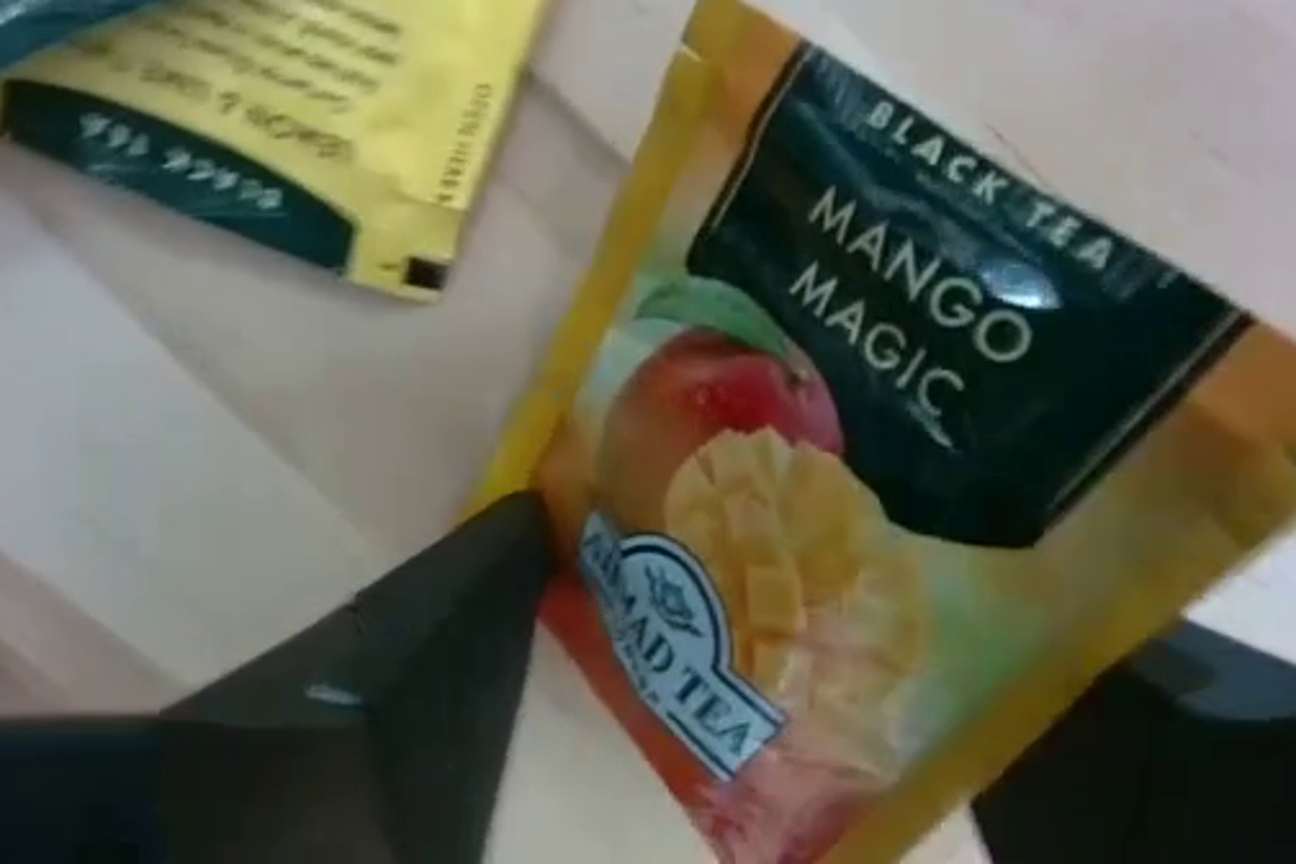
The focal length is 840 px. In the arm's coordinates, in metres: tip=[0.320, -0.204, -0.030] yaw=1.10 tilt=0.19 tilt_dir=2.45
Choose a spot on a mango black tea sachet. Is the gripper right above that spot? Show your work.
Mango black tea sachet: at (924, 495)
Going straight down, the gripper lands at: (729, 538)
Offset right in the picture ≈ 0.007 m
Offset up in the picture ≈ 0.019 m
Picture right, in the arm's axes = (cos(yaw), sin(yaw)) = (cos(1.10), sin(1.10)) = (0.454, 0.891)
Picture up, in the arm's axes = (-sin(yaw), cos(yaw)) = (-0.891, 0.454)
Move = offset right * picture right + offset up * picture up = 0.007 * (0.454, 0.891) + 0.019 * (-0.891, 0.454) = (-0.014, 0.015) m
Target = tip + move = (0.320, -0.204) + (-0.014, 0.015) = (0.306, -0.189) m
Length of the move = sqrt((-0.014)^2 + 0.015^2) = 0.021 m
Lined up (within 0.02 m)? 0.021 >= 0.02, so no
